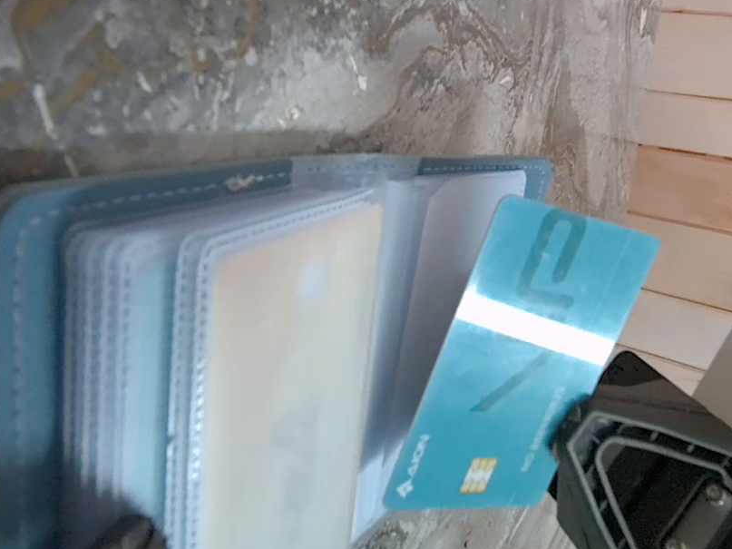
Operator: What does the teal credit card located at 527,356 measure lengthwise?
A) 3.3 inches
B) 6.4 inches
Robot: A) 3.3 inches
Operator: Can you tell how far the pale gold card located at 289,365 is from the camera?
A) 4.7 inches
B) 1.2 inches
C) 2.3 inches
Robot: A) 4.7 inches
